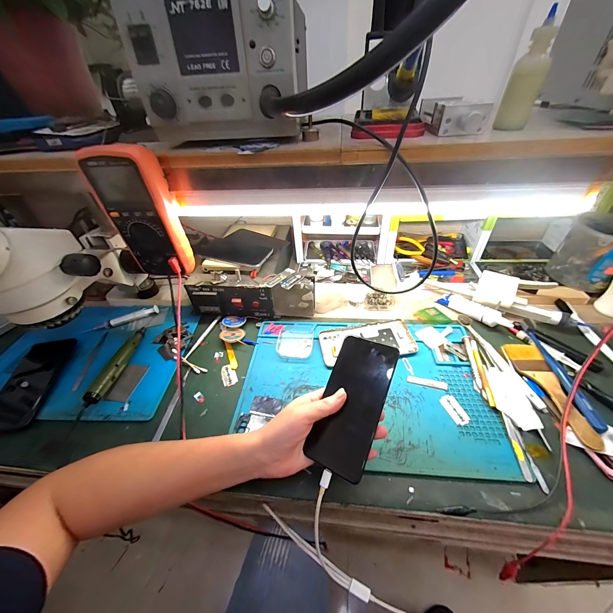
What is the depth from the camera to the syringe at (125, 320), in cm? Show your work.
Edges: (82, 332), (158, 308)
Real size parallel to the image plane ≈ 16.2 cm
Size in the image = √((158 − 82)² + (332 − 308)²) = 80 px
Focal length ≈ 260 px
Depth = focal length × real size ÷ size in the image = 260 × 16.2 ÷ 80 = 52.6 cm
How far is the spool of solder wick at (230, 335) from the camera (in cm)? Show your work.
Edges: (219, 336), (244, 336)
Real size parallel to the image plane ≈ 4.9 cm
Size in the image = 244 − 219 = 25 px
Depth = focal length × real size ÷ size in the image = 260 × 4.9 ÷ 25 = 51.0 cm
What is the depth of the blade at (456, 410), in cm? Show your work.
Edges: (444, 395), (466, 425)
Real size parallel to the image plane ≈ 5.3 cm
Size in the image = √((466 − 444)² + (425 − 395)²) = 37 px
Depth = focal length × real size ÷ size in the image = 260 × 5.3 ÷ 37 = 37.2 cm
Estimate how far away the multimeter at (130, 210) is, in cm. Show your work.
Edges: (107, 144), (175, 274)
Real size parallel to the image plane ≈ 21.2 cm
Size in the image = √((175 − 107)² + (274 − 144)²) = 147 px
Depth = focal length × real size ÷ size in the image = 260 × 21.2 ÷ 147 = 37.5 cm
